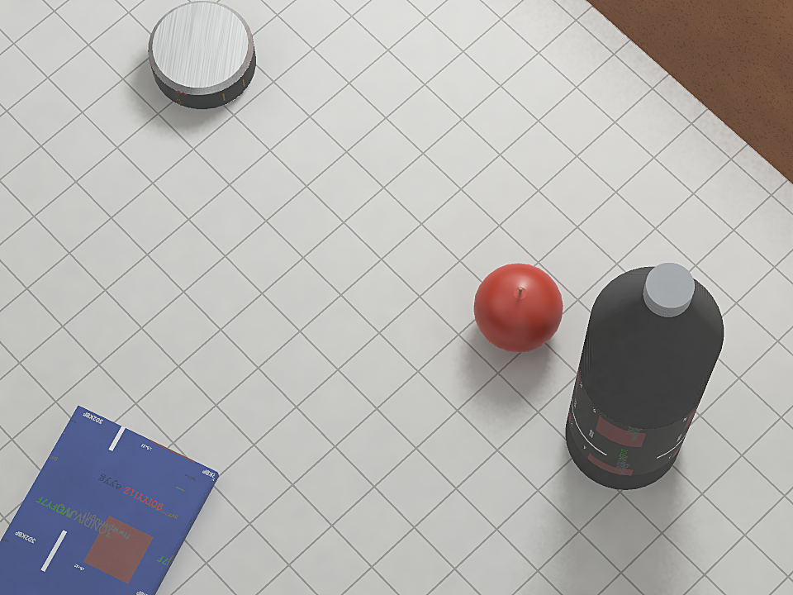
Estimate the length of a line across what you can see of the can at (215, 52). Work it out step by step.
Physical size ≈ 8.4 cm
Edge pixels: (150, 63), (254, 46)
Apparent size = √((254 − 150)² + (63 − 46)²) = 105 px
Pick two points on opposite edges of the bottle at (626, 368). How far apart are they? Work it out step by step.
Physical size ≈ 8.7 cm
Edge pixels: (582, 350), (700, 399)
Apparent size = √((700 − 582)² + (399 − 350)²) = 128 px
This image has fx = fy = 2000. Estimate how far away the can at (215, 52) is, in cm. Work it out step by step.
Distance from the camera = focal length × physical size ÷ apparent size = 2000 × 8.4 ÷ 105 = 160.0 cm
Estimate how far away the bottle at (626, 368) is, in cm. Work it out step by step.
Distance from the camera = focal length × physical size ÷ apparent size = 2000 × 8.7 ÷ 128 = 135.9 cm
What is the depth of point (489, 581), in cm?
148.3
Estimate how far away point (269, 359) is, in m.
1.547
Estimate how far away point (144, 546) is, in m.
1.484
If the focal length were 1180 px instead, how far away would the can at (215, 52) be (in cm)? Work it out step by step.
Distance from the camera = focal length × physical size ÷ apparent size = 1180 × 8.4 ÷ 105 = 94.4 cm
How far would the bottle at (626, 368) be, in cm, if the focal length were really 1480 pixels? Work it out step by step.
Distance from the camera = focal length × physical size ÷ apparent size = 1480 × 8.7 ÷ 128 = 100.6 cm
